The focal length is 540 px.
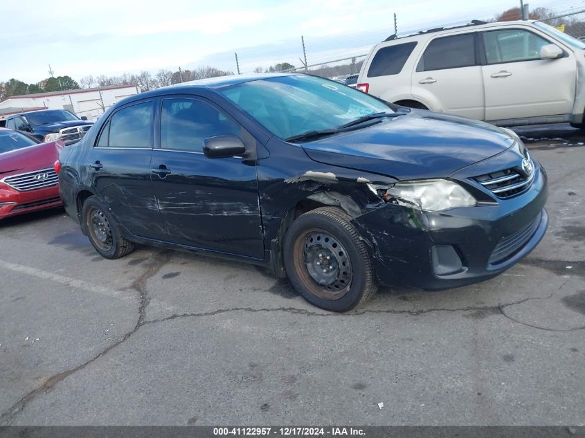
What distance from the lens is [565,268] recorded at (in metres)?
3.95

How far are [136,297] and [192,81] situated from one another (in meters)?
2.13

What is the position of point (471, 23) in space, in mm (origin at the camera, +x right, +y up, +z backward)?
(2807, 3068, -8422)

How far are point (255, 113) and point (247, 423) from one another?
2313mm

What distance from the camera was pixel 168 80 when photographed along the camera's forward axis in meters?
23.9

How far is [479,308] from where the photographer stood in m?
3.55

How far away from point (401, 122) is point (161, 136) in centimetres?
206

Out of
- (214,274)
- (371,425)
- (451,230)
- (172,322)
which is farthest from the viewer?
(214,274)

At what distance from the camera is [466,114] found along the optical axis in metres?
8.43

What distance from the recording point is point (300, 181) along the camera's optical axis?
367cm

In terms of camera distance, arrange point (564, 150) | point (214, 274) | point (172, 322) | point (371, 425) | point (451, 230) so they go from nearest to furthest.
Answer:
point (371, 425), point (451, 230), point (172, 322), point (214, 274), point (564, 150)

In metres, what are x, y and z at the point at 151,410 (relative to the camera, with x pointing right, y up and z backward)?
(-0.79, -1.07, -3.00)

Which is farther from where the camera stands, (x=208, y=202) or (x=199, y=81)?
(x=199, y=81)

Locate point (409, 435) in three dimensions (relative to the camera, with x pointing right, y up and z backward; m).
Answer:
(0.54, -1.01, -2.50)

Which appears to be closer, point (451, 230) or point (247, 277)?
point (451, 230)

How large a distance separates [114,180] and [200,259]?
3.73 feet

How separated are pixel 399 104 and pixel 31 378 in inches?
274

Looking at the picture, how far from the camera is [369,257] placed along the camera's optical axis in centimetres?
347

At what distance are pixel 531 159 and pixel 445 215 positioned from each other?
3.89ft

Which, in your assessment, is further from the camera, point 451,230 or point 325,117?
point 325,117

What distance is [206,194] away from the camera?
14.0 ft

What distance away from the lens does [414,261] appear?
3.28 m

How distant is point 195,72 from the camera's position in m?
20.4
